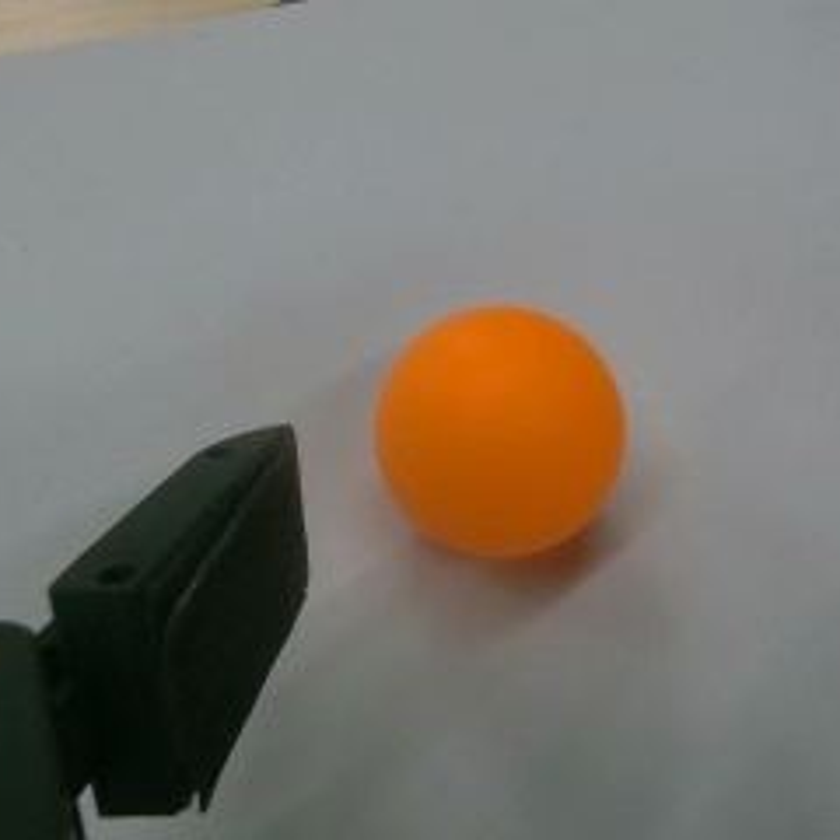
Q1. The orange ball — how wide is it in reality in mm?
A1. 37 mm

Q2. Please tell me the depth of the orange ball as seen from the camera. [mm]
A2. 106 mm

